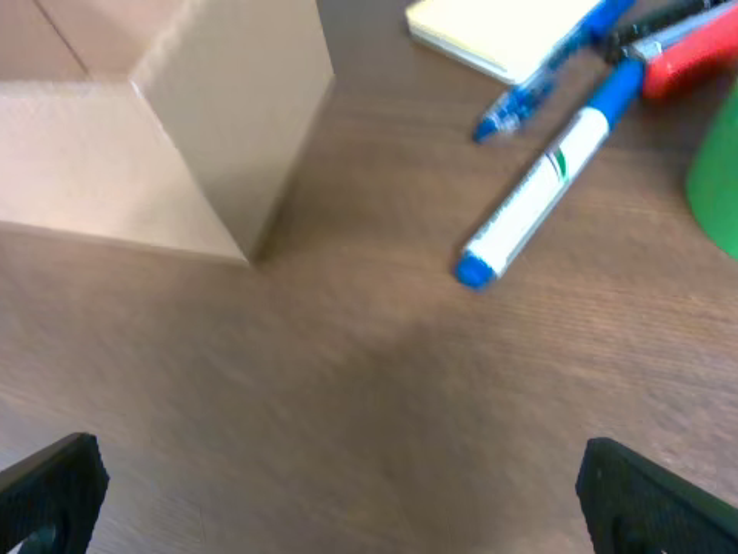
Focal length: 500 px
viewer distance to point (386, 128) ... 10.5in
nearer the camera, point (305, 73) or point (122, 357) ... point (122, 357)
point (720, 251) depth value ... 7.9in
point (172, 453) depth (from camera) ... 7.7in
